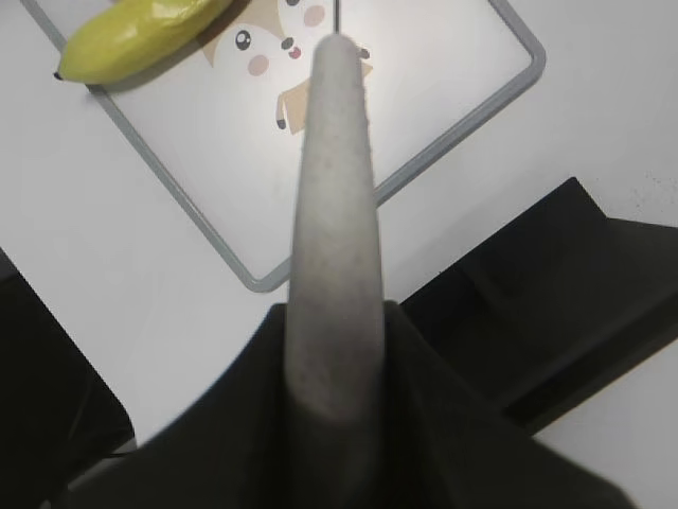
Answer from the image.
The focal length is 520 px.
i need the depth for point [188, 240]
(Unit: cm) 34 cm
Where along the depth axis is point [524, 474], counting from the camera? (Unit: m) 0.06 m
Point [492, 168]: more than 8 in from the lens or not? Yes
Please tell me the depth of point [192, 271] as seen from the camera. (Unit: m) 0.34 m
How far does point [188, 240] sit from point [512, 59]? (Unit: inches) 9 in
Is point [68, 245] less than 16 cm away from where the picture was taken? No
